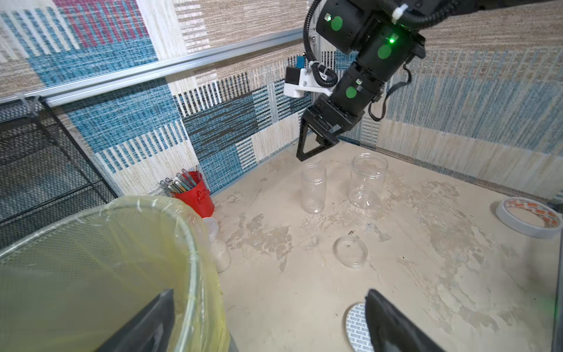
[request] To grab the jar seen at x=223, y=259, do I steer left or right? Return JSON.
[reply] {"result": "left"}
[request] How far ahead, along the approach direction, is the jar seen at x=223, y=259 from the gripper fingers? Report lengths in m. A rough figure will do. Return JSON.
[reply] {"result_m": 0.25}
